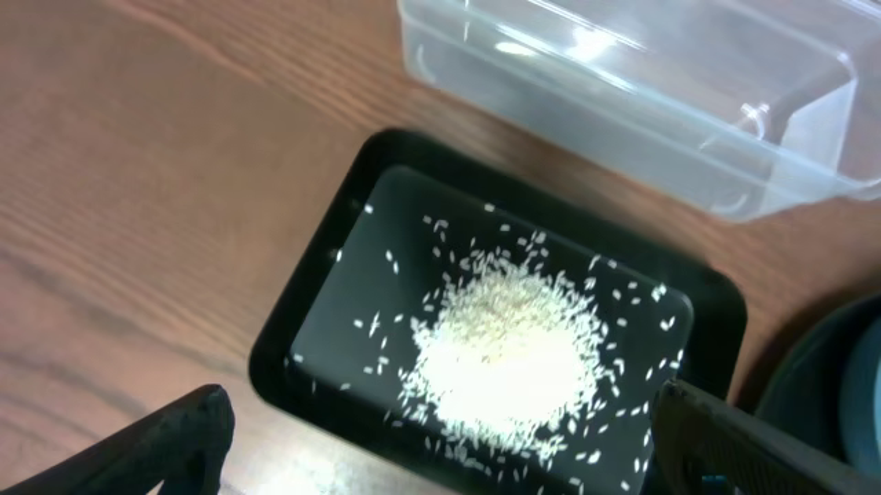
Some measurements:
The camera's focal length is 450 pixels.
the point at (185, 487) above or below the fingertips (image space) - Below.
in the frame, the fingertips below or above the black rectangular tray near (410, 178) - Below.
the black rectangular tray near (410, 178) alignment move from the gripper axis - Left by 24 mm, down by 25 mm.
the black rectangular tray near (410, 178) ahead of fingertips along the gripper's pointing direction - 241 mm.
